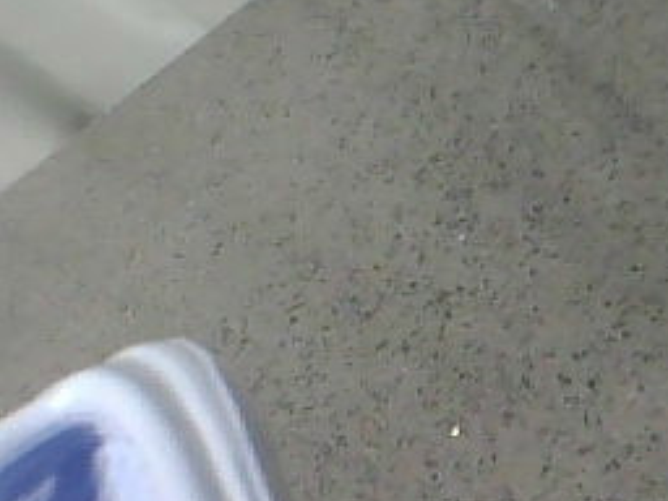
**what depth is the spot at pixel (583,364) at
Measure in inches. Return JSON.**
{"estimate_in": 15.2}

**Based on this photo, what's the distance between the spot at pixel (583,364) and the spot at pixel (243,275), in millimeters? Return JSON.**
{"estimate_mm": 198}

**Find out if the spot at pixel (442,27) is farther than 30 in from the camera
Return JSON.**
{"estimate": false}

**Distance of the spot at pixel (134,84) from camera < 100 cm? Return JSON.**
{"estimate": true}

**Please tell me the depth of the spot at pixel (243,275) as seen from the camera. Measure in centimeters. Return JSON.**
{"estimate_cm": 54.7}

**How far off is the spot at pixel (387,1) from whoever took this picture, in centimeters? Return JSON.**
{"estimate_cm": 56.8}

